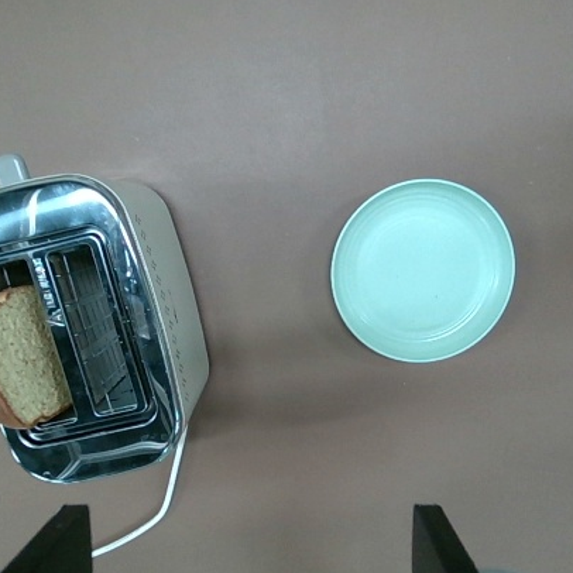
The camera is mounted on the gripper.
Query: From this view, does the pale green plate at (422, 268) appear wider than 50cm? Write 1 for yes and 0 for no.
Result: 0
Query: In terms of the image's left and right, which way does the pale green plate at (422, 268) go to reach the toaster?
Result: left
